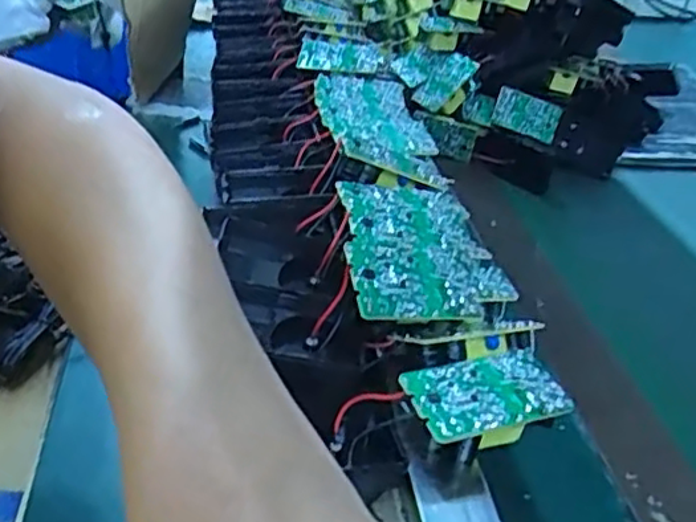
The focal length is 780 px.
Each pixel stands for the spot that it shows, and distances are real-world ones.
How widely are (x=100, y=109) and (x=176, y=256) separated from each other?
9.2 centimetres

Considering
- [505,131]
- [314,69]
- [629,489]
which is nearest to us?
[629,489]

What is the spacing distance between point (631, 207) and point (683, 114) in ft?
1.000

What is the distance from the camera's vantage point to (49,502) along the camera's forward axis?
1.182 ft

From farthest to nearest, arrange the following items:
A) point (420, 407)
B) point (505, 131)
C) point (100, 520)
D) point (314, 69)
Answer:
point (505, 131)
point (314, 69)
point (100, 520)
point (420, 407)

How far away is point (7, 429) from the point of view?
1.367ft

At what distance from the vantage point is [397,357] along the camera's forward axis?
35.4 centimetres

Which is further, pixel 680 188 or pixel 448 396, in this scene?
pixel 680 188

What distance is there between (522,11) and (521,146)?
175mm

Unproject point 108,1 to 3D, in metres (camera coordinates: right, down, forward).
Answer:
(-0.255, -0.275, 0.814)

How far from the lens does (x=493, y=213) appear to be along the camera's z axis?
25.29 inches

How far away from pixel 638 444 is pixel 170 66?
682 millimetres

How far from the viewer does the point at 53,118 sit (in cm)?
28.7

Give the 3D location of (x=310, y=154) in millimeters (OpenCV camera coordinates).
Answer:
(-23, -66, 477)

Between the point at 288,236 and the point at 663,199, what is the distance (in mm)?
487

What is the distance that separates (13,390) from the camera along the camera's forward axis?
1.449ft

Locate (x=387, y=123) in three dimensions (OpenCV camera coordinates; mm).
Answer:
(25, -86, 490)

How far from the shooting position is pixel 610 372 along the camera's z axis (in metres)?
0.455

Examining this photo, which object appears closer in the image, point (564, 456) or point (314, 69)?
point (564, 456)

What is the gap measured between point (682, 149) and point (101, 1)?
2.025 feet

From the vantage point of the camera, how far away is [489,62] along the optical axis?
72.7 cm

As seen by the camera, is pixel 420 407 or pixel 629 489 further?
pixel 629 489

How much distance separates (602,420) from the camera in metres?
0.432
